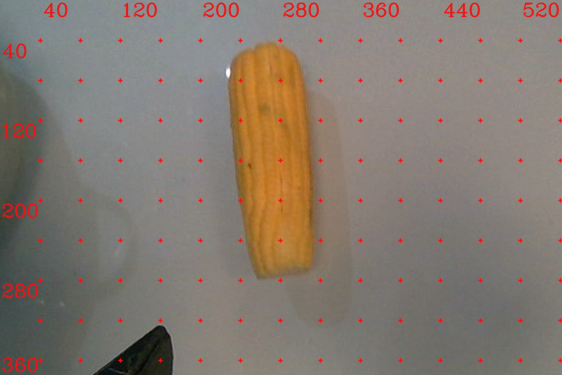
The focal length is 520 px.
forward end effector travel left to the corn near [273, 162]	216 mm
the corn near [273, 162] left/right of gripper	left
